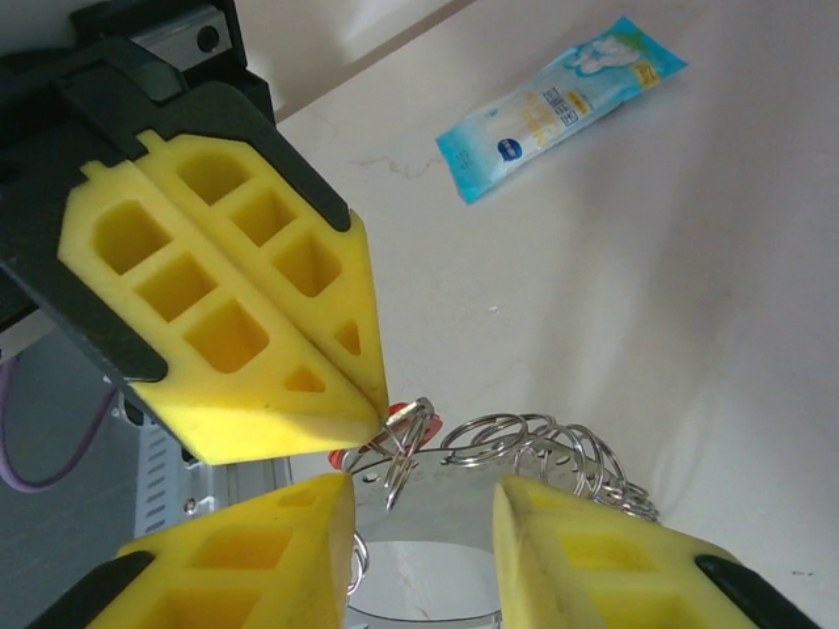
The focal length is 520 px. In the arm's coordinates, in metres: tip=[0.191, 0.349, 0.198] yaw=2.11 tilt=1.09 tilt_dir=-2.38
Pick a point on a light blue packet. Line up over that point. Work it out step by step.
Light blue packet: pixel (610, 68)
Spot straight below the gripper: (575, 592)
Gap right in the picture ~ 0.080 m
Gap up in the picture ~ 0.333 m
Picture right, in the arm's axes = (cos(yaw), sin(yaw)) = (cos(2.11), sin(2.11)) = (-0.513, 0.858)
Picture up, in the arm's axes = (-sin(yaw), cos(yaw)) = (-0.858, -0.513)
Move = gap right * picture right + gap up * picture up = 0.080 * (-0.513, 0.858) + 0.333 * (-0.858, -0.513) = (-0.327, -0.102) m
Target = tip + move = (0.191, 0.349) + (-0.327, -0.102) = (-0.136, 0.247) m
Distance to move = sqrt((-0.327)**2 + (-0.102)**2) = 0.343 m
Lined up already (within 0.02 m)? 0.343 >= 0.02, so no
